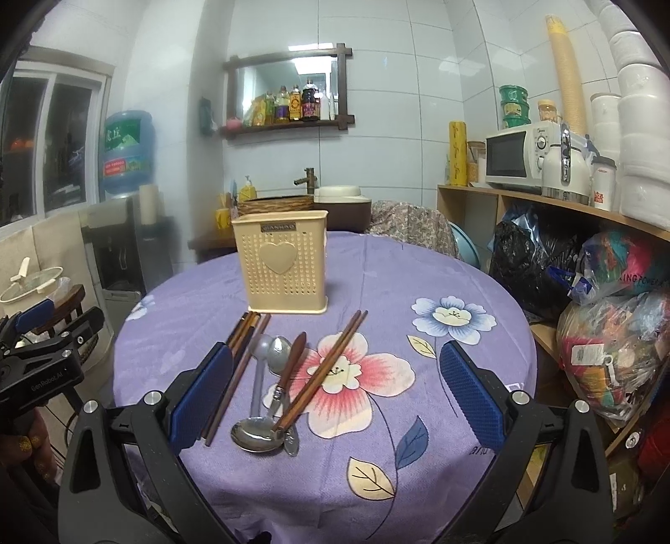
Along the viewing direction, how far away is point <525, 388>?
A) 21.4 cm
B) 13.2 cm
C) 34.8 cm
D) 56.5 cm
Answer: A
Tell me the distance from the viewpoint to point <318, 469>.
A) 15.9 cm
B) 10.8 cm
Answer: A
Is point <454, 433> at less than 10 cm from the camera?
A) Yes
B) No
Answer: B
